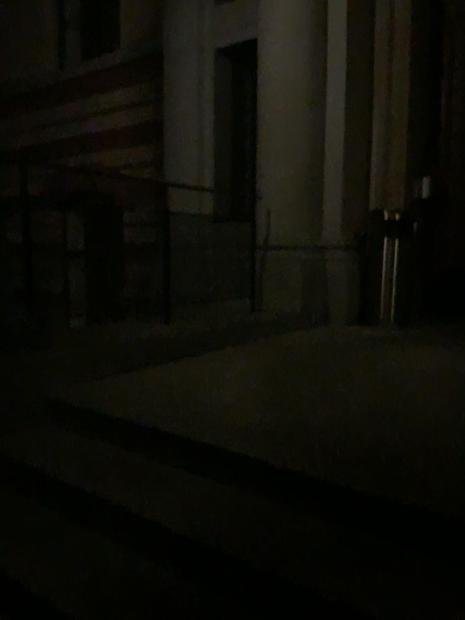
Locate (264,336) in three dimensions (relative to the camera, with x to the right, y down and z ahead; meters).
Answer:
(0.24, 0.25, 3.89)

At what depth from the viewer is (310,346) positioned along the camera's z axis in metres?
3.64

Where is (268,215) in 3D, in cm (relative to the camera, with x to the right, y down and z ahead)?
(34, -79, 472)

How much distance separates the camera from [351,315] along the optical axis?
184 inches

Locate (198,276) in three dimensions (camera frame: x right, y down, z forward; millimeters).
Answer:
(-259, -213, 4105)

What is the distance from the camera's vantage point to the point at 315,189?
4.86 metres

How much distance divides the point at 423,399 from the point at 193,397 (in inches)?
42.3

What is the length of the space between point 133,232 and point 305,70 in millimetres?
2377

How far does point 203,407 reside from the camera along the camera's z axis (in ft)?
7.50

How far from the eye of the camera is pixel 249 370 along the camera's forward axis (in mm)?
2980

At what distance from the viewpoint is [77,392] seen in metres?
2.55

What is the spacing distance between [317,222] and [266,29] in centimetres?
174

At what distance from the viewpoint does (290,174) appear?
4715 millimetres

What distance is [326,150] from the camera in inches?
188

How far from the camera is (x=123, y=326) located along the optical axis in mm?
3242
